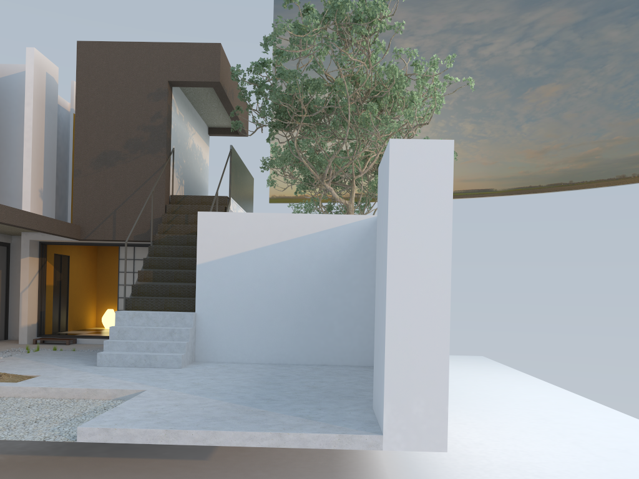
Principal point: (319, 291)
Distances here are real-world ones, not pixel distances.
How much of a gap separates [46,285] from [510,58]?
1726 centimetres

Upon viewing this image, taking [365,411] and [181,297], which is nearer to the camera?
[365,411]

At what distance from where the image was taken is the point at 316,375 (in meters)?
7.15

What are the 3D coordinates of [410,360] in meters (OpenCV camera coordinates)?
(0.69, 0.52, 4.16)

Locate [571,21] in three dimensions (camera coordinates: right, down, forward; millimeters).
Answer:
(8571, -9174, 18708)

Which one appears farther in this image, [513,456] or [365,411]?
[513,456]

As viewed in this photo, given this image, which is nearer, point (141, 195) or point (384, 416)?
point (384, 416)

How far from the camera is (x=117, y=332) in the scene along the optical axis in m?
7.89

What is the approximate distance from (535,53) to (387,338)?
62.2 ft

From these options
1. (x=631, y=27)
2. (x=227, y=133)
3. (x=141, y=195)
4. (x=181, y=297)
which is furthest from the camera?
(x=631, y=27)

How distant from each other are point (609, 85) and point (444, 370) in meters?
17.7

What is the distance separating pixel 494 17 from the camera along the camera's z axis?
66.2 feet

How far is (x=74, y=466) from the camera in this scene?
5.59 m

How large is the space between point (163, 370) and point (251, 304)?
1.64 meters

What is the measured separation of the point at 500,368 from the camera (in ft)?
46.0

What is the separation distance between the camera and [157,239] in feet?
31.7

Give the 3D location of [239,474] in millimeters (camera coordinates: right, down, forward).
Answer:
(-788, 1817, 5457)

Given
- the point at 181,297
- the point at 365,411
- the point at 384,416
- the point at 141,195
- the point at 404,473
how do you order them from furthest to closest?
the point at 141,195, the point at 181,297, the point at 404,473, the point at 365,411, the point at 384,416

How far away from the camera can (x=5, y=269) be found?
37.6 ft

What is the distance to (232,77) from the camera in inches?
384

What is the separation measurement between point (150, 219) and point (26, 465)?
574 cm

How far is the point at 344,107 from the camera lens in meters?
9.15

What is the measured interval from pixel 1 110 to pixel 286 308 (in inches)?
321
